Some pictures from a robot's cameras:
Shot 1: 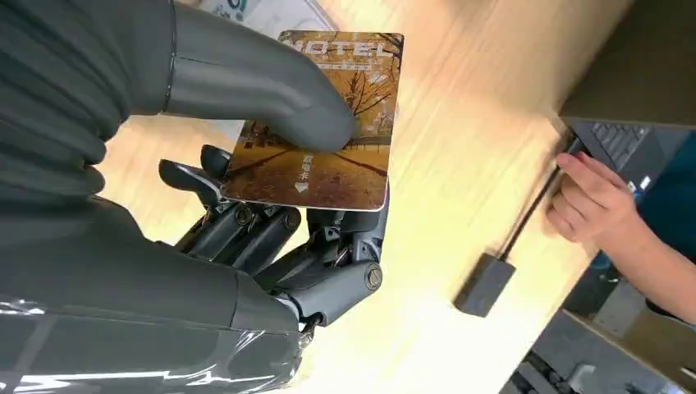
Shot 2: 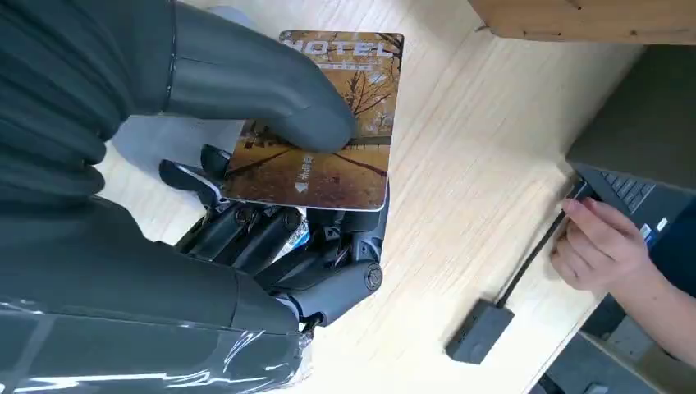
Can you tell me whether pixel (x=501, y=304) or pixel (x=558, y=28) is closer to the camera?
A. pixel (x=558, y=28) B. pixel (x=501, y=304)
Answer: A.
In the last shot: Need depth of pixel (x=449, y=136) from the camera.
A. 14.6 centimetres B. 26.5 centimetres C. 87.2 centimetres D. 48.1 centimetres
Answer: B.
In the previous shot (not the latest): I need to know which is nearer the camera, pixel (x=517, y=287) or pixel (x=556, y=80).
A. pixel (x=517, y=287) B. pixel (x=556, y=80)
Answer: B.
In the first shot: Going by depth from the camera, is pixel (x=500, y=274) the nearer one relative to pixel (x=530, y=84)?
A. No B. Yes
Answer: A.
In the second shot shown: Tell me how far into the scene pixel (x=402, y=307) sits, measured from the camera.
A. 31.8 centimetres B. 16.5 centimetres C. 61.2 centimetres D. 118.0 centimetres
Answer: A.
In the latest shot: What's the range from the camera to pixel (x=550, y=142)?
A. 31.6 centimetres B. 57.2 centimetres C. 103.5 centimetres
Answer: A.
